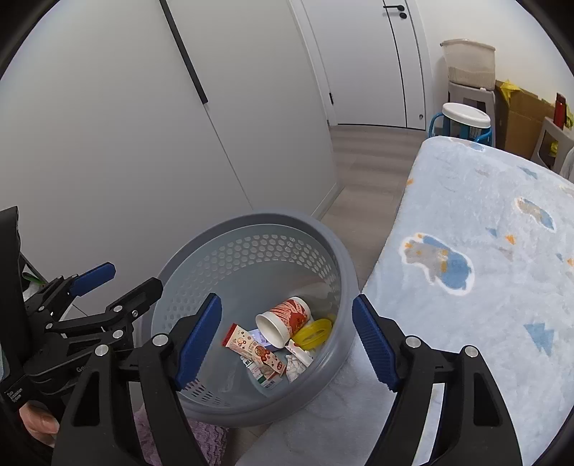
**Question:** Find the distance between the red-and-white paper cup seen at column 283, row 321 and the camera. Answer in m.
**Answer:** Along the camera's viewing axis, the red-and-white paper cup seen at column 283, row 321 is 0.343 meters out.

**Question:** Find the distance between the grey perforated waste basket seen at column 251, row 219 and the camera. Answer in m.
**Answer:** Along the camera's viewing axis, the grey perforated waste basket seen at column 251, row 219 is 0.306 meters out.

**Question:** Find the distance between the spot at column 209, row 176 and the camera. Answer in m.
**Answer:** Along the camera's viewing axis, the spot at column 209, row 176 is 0.494 meters out.

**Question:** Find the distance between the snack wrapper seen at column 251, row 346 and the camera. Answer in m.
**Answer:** Along the camera's viewing axis, the snack wrapper seen at column 251, row 346 is 0.348 meters out.

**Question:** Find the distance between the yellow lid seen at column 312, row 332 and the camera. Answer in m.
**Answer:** Along the camera's viewing axis, the yellow lid seen at column 312, row 332 is 0.360 meters out.

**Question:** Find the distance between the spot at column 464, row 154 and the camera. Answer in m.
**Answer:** Along the camera's viewing axis, the spot at column 464, row 154 is 0.294 meters out.

